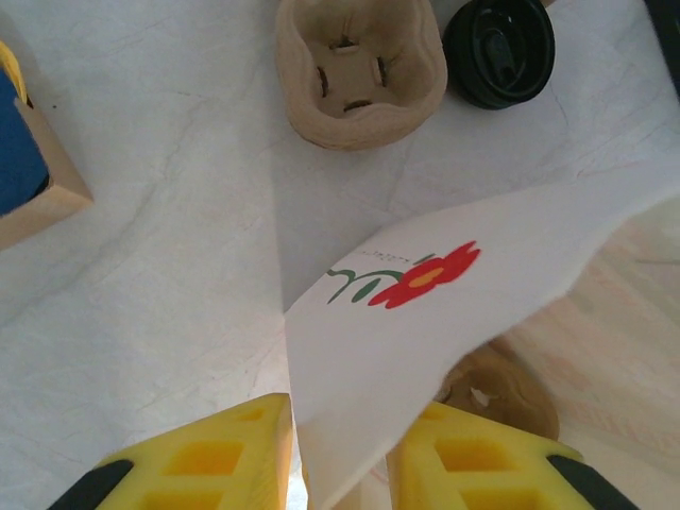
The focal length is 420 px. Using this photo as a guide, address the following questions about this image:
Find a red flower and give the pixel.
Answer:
(425, 278)

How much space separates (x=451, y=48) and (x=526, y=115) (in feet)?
0.329

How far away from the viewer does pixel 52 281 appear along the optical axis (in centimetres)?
30.1

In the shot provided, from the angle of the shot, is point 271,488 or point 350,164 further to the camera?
point 350,164

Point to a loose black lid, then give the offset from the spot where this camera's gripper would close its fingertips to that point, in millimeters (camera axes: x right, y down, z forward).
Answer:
[499, 51], offset (136, -204, 249)

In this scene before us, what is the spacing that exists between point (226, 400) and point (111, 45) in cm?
28.6

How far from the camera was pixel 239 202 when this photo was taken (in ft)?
1.070

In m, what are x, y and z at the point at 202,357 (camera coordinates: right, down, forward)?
(-0.100, 0.077, 0.316)

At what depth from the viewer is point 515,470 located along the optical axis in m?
0.063

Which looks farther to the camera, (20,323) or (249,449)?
(20,323)

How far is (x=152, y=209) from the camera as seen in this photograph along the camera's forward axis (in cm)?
31.5

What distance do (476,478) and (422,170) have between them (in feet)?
1.032

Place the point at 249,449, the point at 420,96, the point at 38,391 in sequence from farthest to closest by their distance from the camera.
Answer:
the point at 38,391, the point at 420,96, the point at 249,449

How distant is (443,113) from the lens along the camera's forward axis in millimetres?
358

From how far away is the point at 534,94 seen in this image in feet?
1.101

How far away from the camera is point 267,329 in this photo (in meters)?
0.325

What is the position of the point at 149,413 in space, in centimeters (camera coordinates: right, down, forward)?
(-13.7, 11.7, 30.7)

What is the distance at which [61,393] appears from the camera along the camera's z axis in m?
0.298

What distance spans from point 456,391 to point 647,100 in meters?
0.335
